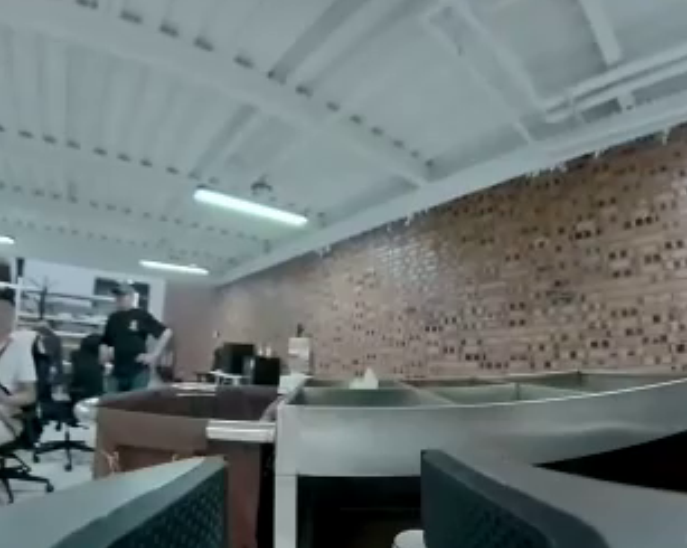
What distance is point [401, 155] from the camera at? 9.7 feet
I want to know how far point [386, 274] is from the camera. 11.3 feet
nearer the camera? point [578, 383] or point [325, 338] point [578, 383]
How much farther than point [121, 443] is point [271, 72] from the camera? 5.6 feet
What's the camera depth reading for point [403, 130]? 8.9 feet
